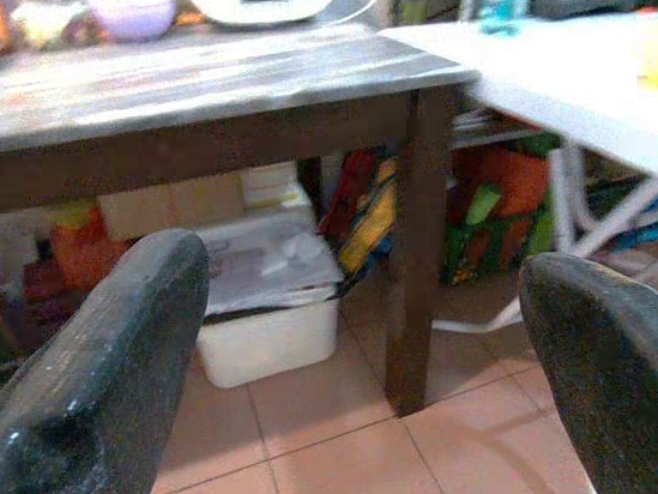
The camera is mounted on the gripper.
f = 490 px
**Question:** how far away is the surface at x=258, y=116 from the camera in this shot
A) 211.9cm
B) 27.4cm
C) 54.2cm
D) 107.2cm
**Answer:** C

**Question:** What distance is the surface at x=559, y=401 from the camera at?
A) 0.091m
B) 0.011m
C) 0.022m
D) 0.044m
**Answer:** A

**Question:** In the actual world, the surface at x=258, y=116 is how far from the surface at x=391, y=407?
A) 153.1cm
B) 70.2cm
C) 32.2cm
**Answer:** B

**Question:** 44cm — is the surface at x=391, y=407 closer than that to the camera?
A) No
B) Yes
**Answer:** A

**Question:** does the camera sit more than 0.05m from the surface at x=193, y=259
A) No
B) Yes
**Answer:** B

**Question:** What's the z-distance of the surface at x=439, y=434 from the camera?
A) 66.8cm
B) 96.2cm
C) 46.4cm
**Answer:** B

